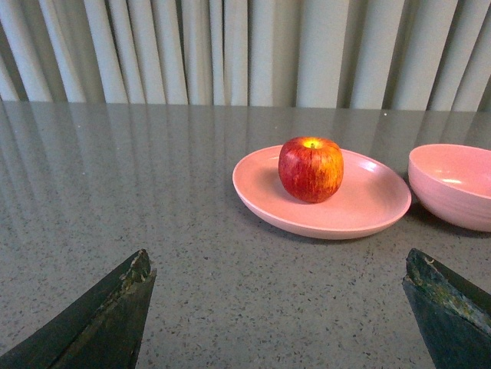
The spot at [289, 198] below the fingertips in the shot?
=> No.
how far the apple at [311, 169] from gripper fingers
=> It measures 8.7 in.
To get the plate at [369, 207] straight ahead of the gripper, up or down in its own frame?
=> Shift down.
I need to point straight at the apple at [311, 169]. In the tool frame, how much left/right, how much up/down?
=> Move the gripper 2.3 in right and 2.7 in down.
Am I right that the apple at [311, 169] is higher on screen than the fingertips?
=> Yes.
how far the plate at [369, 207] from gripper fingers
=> It measures 10.5 in.
